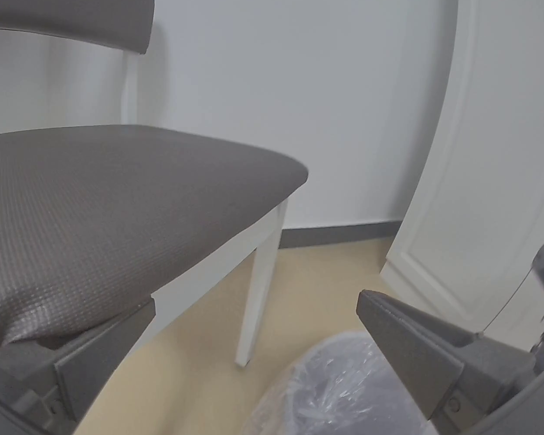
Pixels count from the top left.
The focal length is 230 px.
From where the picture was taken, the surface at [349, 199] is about 81 cm away.
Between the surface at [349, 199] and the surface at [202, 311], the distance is 61 cm.
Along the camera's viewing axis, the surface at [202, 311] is 59 cm out.
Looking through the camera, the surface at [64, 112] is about 39 cm away.
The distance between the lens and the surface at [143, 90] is 45 cm.
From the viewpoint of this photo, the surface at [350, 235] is 90 cm away.
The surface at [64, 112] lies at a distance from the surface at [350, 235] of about 104 cm.
